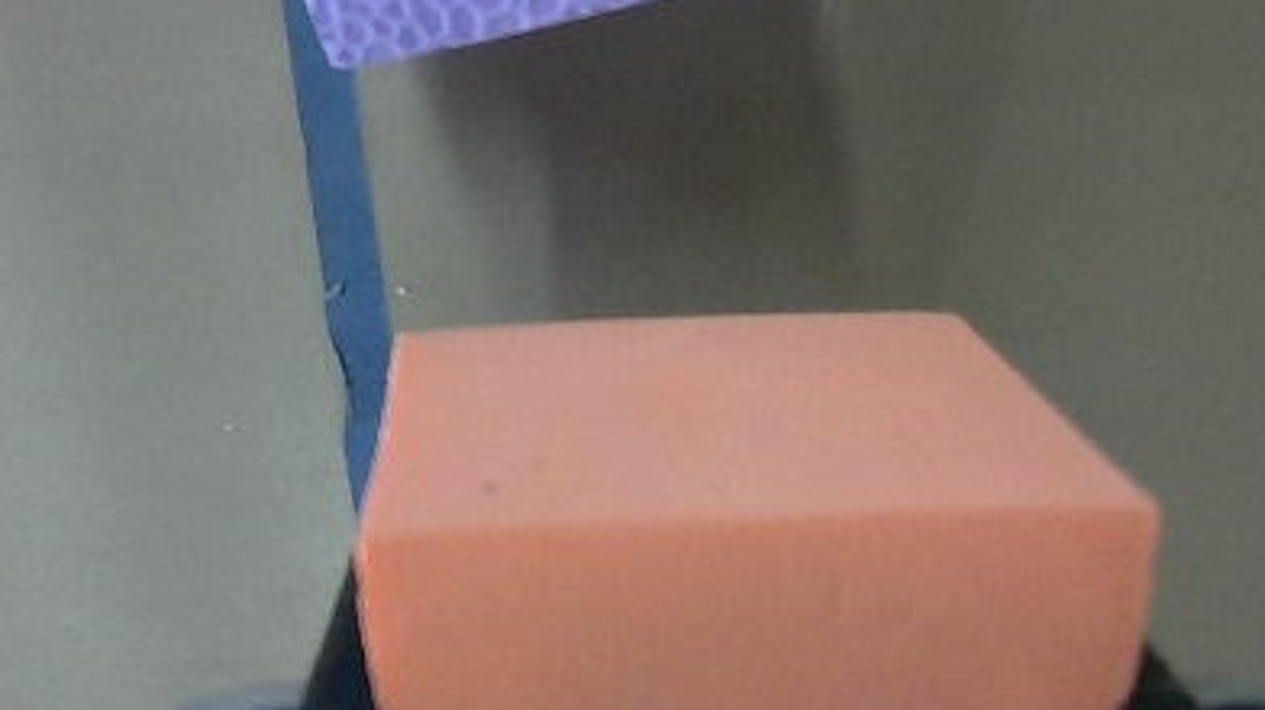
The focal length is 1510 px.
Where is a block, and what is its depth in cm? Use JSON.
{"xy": [756, 608], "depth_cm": 11.2}
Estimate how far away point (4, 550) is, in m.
0.263
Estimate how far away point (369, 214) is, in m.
0.246
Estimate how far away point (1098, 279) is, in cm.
24.9
